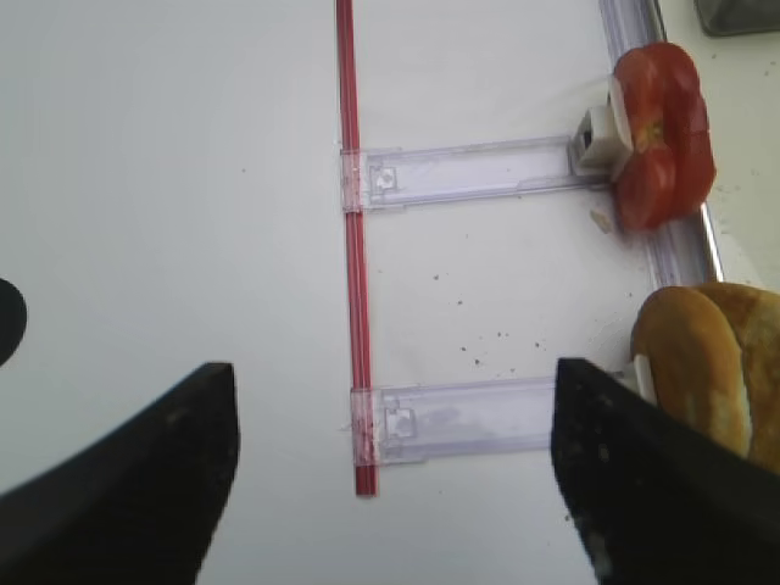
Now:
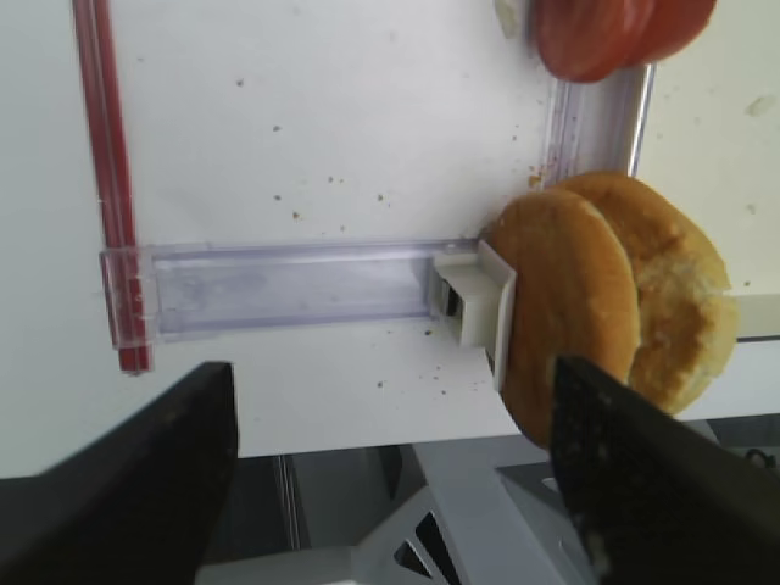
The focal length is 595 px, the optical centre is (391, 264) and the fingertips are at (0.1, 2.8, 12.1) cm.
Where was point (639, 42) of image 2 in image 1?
[676, 190]
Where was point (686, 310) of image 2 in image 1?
out of view
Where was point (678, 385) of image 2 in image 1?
out of view
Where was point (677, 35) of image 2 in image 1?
[698, 183]
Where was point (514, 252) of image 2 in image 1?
[644, 347]
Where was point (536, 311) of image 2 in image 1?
[667, 371]
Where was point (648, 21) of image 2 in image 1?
[675, 178]
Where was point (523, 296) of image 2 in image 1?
[658, 371]
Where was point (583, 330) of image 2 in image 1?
[694, 352]
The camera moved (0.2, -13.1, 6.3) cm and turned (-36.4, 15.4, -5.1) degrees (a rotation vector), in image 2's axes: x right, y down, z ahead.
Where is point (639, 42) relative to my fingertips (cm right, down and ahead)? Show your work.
In image 1: (676, 190)
Lens distortion: small
Corrected for the turn = (676, 190) rotated by (36.4, -15.4, 5.1) degrees = (577, -234)
Shift in y = -234 - 42 = -276 px
Pixels from centre = -234 - 264 = -498 px
Depth = (focal length × move down - pixels from centre × move ahead) / shift = (595 × (-13.1) - (-498) × 6.3) / (-276) = (-7794.5 - (-3137.4)) / (-276) = -4657.1 / (-276) = 16.9 cm
Right of the camera = (x - centre x) × depth / focal length = (639 - 391) × 16.9 / 595 = 7.0 cm
Down from the camera = (y - centre y) × depth / focal length = (42 - 264) × 16.9 / 595 = -6.3 cm
Offset = (right, down, depth) - fingertips = (7.0, -6.3, 16.9) - (0.1, 2.8, 12.1) = (6.9, -9.1, 4.8) cm
Between the fingers? no
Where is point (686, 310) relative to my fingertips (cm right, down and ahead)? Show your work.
In image 1: out of view, so can't triangulate
Estimated depth ≈ 18.1 cm
Right of the camera = (x - centre x) × depth / focal length = (686 - 391) × 18.1 / 595 = 9.0 cm
Down from the camera = (y - centre y) × depth / focal length = (310 - 264) × 18.1 / 595 = 1.4 cm
Offset = (right, down, depth) - fingertips = (9.0, 1.4, 18.1) - (0.1, 2.8, 12.1) = (8.9, -1.4, 6.0) cm
Between the fingers? no
